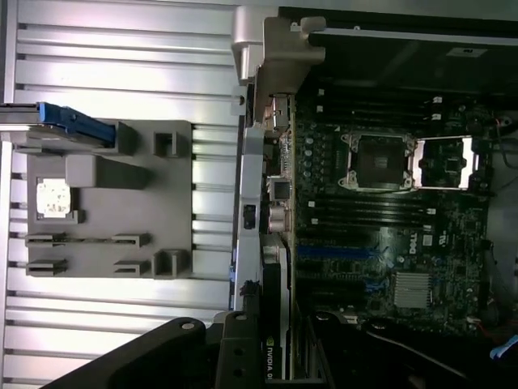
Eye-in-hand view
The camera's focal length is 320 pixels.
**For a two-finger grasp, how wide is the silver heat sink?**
roughly 0.044 m

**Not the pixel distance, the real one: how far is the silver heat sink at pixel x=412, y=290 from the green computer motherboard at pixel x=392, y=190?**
roughly 0.129 m

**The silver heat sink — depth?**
roughly 0.400 m

